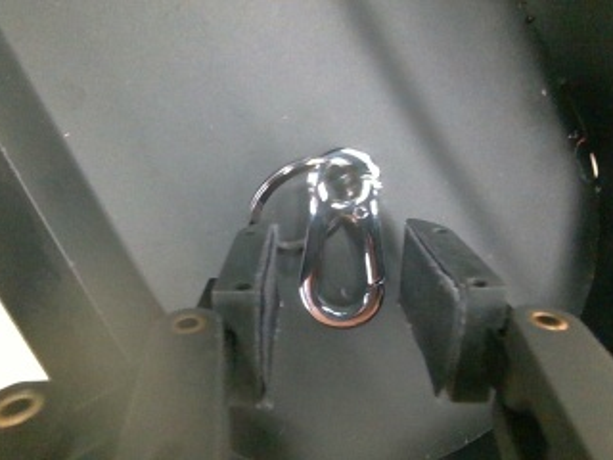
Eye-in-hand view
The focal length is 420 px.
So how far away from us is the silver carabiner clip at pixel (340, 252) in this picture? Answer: Estimated at 12.0 centimeters.
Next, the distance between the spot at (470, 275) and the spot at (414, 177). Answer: Around 5.3 centimeters, point to point.
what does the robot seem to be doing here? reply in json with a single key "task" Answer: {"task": "picking up or placing a metal clip"}
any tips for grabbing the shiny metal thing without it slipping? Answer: close the padded jaws slowly and squarely on its sides, since the smooth metal could slip or twist.
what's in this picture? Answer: a shiny silver carabiner clip with a metal ring attached lies on a dark grey surface between two black gripper jaws.
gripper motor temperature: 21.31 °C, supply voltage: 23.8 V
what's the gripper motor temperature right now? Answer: the gripper motor is at 21.31 °C.
